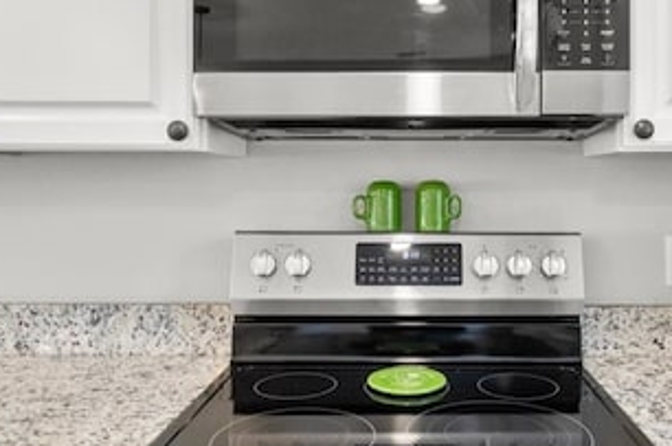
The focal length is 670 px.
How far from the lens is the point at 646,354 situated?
147 cm

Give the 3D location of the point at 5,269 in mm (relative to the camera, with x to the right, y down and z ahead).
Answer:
(-757, 104, 1699)

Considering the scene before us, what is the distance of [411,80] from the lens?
121 cm

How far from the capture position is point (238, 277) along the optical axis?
147 cm

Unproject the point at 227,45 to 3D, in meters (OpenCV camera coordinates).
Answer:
(-0.19, -0.32, 1.25)

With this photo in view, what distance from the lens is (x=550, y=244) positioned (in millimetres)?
1383

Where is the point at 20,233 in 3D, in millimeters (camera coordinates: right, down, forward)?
(-722, 22, 1693)

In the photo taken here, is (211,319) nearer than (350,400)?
No

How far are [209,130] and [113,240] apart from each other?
0.48 meters

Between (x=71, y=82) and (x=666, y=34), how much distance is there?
1.11 metres

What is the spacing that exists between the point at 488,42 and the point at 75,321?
1124 mm

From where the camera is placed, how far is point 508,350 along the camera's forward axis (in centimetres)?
139

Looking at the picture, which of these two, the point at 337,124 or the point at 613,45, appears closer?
the point at 613,45

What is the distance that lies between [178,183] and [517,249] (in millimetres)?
803

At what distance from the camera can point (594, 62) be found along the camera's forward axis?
1.17m

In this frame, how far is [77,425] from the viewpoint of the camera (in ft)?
3.85

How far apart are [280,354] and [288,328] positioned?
56 mm

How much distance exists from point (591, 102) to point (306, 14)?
1.78 ft

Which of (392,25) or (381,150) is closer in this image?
(392,25)

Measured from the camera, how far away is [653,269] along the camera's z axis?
150 centimetres

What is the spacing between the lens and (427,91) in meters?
1.20
